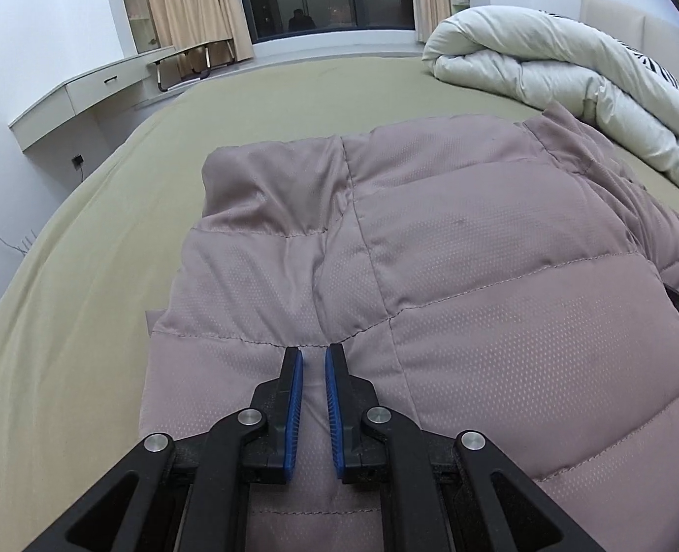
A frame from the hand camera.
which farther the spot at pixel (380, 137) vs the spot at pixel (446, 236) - The spot at pixel (380, 137).
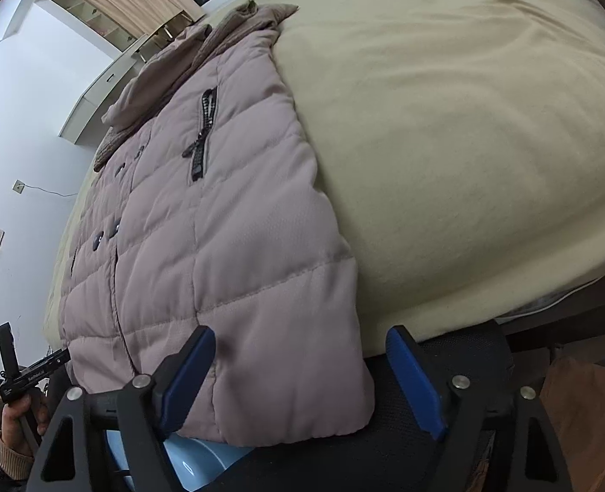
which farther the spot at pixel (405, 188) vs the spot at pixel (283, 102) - The spot at pixel (283, 102).
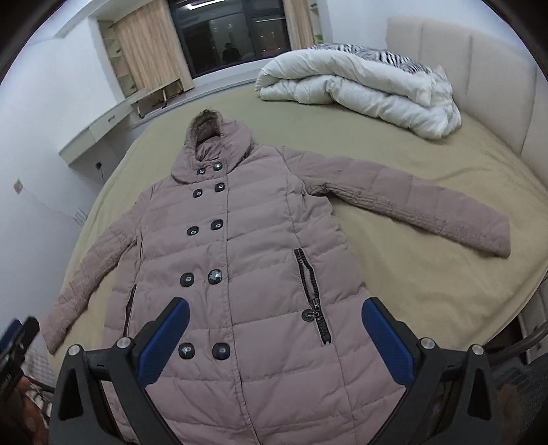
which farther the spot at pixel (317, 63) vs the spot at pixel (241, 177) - The spot at pixel (317, 63).
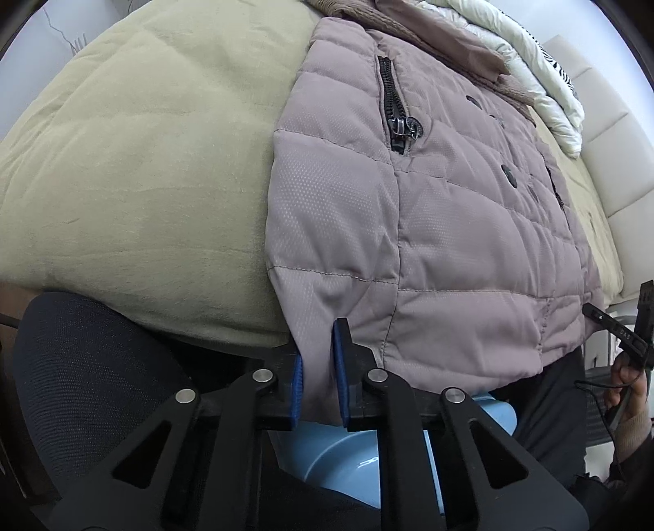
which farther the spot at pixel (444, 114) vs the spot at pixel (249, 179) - The spot at pixel (444, 114).
